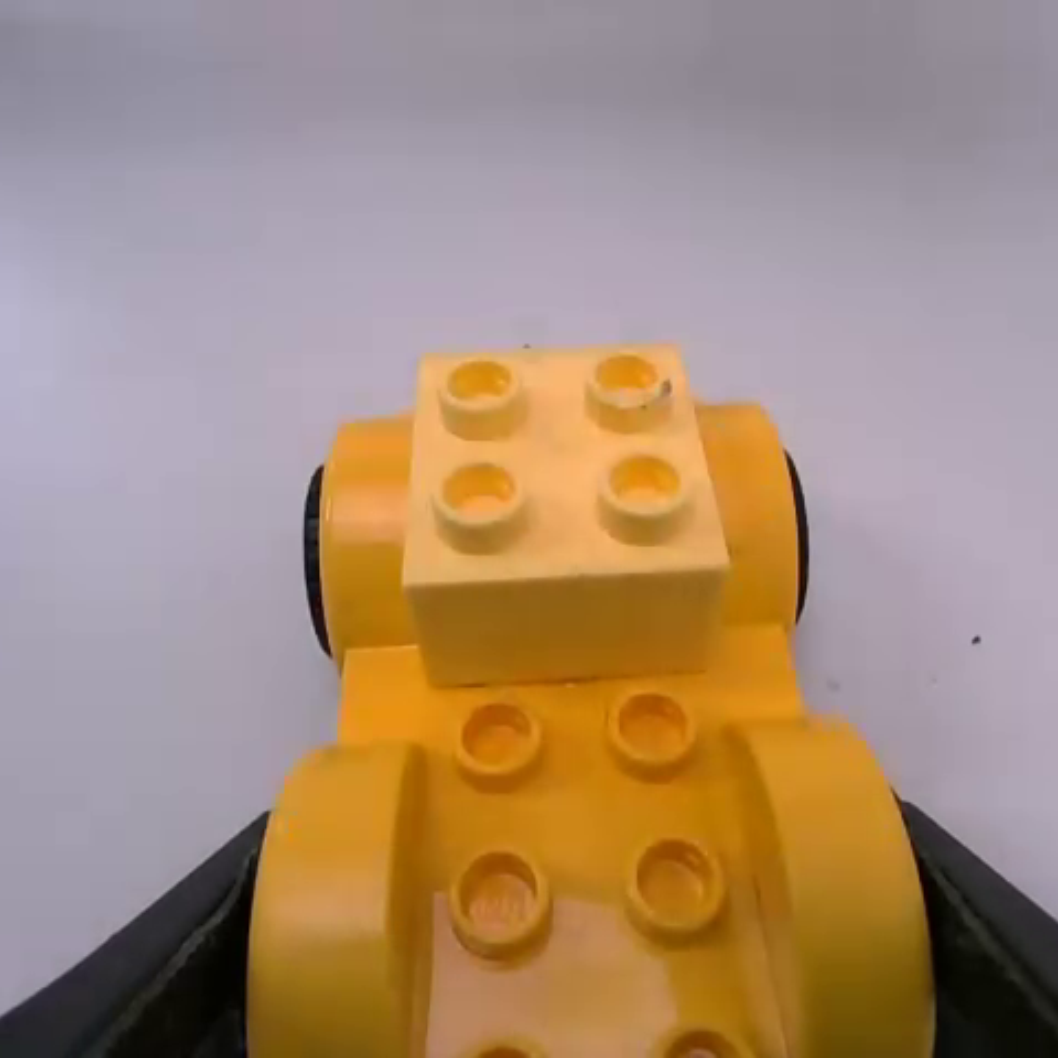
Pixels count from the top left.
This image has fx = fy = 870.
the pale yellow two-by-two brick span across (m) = 0.031
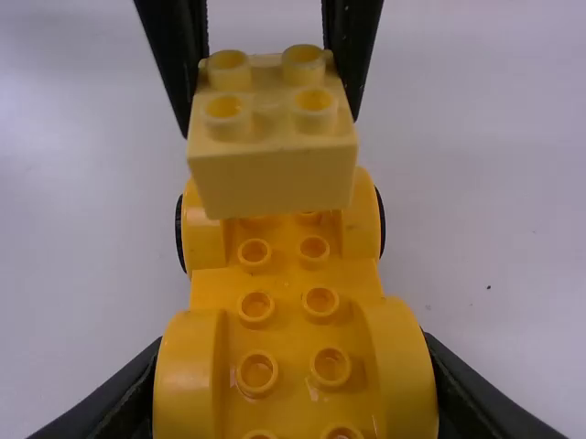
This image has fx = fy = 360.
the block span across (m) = 0.032
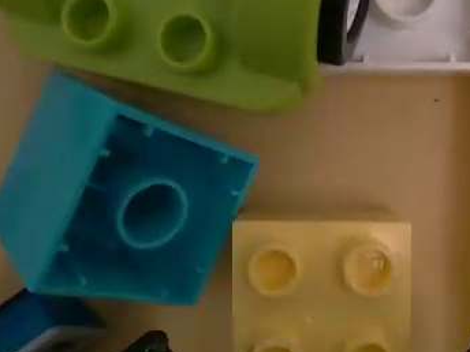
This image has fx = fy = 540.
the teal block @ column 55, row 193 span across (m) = 0.042
